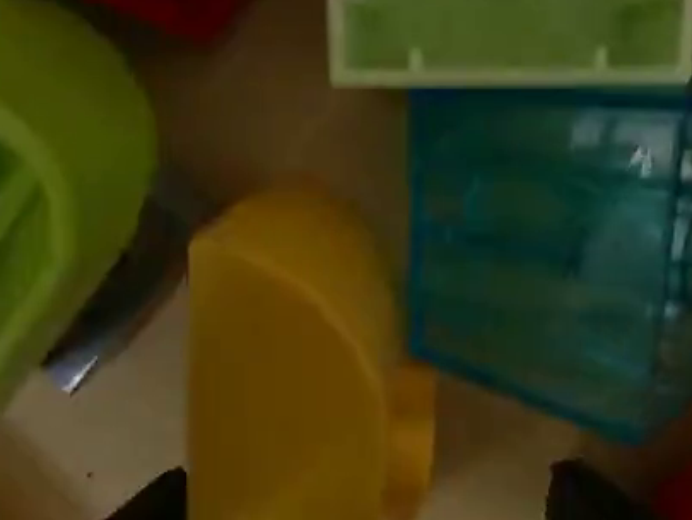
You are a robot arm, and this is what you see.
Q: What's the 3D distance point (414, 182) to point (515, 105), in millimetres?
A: 15 millimetres
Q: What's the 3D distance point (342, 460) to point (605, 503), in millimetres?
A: 34 millimetres
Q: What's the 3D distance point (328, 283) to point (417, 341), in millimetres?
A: 18 millimetres
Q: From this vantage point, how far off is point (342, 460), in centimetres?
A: 7 centimetres
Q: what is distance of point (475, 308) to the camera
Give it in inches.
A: 3 inches
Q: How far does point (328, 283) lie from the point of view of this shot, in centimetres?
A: 6 centimetres
